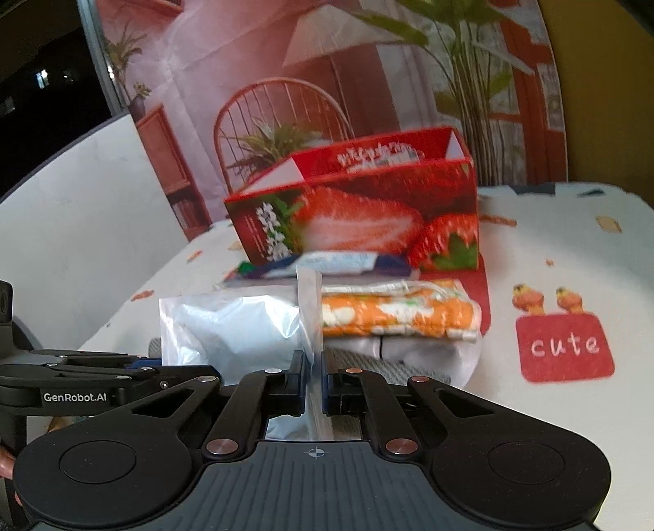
> How much distance separates the camera from the point at 310,309? Reply in plain English.
The point at 310,309 sits about 5.3 in away.
> Find the distance between the white tablecloth seen at 564,253 and the camera. Reply in plain English.
The depth is 10.7 in.
> How far back from the lens is the point at 503,373? Reply in plain English.
I'd estimate 7.9 in.
> distance from camera to the point at 175,148? Reply in plain English.
33.3 in or so.
